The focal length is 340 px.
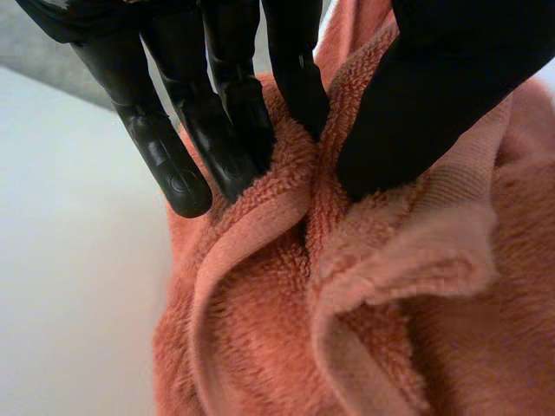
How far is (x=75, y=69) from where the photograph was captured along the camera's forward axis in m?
0.451

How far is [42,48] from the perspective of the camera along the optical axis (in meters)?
0.435

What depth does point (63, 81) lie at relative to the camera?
453 mm

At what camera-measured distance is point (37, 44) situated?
1.419 ft

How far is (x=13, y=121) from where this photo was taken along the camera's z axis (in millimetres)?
344

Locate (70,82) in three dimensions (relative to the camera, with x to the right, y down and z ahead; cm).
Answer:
(-28.1, -17.3, 45.6)

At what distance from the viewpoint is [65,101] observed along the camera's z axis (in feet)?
1.365

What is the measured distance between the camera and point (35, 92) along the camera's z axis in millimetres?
398

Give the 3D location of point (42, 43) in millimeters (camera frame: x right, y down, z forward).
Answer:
(-302, -215, 433)

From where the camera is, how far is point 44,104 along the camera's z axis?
38.5 cm

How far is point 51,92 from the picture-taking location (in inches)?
16.53
